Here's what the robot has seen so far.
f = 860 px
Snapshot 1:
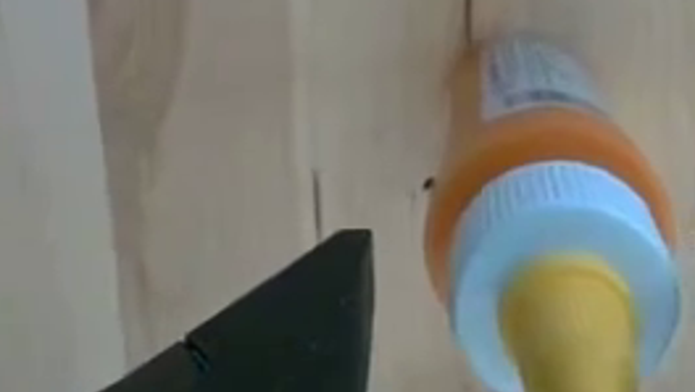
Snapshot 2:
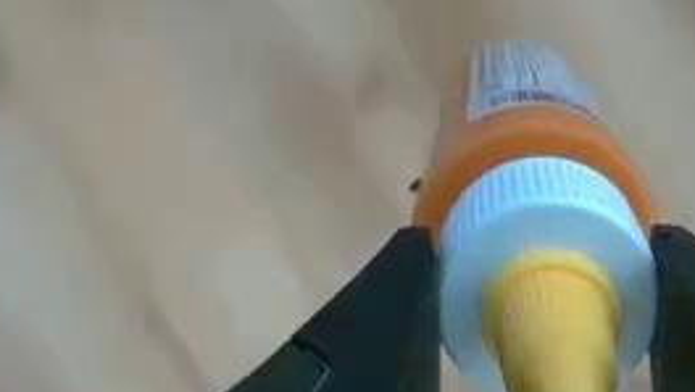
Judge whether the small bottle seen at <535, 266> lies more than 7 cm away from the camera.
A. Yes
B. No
A
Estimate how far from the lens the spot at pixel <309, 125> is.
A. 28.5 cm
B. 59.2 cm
A
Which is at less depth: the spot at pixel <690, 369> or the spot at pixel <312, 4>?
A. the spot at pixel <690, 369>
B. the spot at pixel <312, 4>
A
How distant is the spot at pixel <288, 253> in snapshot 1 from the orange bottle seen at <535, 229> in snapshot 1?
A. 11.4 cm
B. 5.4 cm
A
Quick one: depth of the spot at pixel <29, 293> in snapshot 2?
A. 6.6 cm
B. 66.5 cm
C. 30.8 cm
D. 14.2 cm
C
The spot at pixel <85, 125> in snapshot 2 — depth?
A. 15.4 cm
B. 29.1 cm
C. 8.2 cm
B
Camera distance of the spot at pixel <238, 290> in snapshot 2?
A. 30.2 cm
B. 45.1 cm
A
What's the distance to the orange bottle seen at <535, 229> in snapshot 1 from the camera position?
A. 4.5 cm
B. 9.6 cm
B
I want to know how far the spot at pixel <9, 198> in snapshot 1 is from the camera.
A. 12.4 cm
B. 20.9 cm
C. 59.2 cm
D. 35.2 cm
B
